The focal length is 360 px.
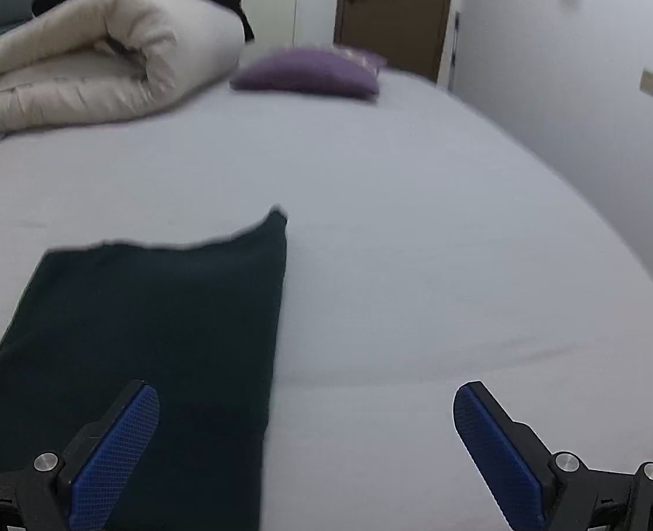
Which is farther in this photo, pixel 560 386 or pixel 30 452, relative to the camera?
pixel 560 386

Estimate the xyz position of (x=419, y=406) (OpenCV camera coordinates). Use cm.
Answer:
(7.3, 10.9, 25.9)

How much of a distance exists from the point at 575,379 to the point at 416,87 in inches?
47.61

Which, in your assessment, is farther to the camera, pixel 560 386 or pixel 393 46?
pixel 393 46

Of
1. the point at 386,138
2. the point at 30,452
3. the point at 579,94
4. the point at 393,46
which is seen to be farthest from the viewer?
the point at 393,46

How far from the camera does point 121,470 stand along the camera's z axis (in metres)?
0.077

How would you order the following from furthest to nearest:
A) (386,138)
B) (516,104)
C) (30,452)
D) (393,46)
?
(393,46)
(516,104)
(386,138)
(30,452)

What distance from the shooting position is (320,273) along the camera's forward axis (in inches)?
14.44

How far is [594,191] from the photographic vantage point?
1.258 meters

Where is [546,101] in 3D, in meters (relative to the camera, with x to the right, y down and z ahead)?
(1.176, -0.884, 1.516)

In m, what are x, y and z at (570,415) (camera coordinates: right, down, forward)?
(0.228, 0.133, 0.256)

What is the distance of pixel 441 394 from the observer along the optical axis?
0.271 m

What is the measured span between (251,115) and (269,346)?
64.3 centimetres

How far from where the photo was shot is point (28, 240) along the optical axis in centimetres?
35.4

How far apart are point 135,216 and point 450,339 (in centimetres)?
39.5

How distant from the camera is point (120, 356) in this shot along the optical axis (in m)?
0.226

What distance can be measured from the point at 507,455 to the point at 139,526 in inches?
8.05

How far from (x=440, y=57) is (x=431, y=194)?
255.9 centimetres

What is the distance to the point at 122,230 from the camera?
388 mm

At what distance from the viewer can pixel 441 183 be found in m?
0.564

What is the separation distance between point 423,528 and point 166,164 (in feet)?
1.930

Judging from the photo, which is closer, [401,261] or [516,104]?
[401,261]

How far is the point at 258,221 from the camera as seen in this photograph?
1.411 ft
